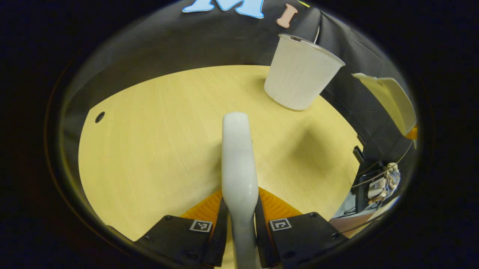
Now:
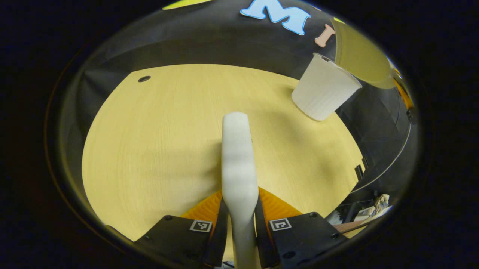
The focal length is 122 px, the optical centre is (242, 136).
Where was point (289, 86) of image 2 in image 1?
[259, 75]
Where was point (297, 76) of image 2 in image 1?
[267, 62]
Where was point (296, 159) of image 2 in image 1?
[288, 172]
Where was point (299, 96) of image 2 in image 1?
[273, 87]
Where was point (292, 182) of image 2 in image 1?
[288, 201]
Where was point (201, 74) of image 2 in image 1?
[154, 91]
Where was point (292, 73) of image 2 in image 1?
[260, 60]
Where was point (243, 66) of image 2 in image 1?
[201, 65]
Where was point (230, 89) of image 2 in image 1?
[188, 101]
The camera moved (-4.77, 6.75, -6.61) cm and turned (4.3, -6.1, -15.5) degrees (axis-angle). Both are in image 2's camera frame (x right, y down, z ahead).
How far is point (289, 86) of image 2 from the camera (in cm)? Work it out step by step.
Same point in image 1: (259, 75)
Lens distortion: too large to triangulate
Depth by eye ≈ 61.6 cm
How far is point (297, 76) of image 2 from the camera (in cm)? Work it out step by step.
Same point in image 1: (267, 62)
Lens distortion: too large to triangulate
Depth by eye ≈ 75.4 cm
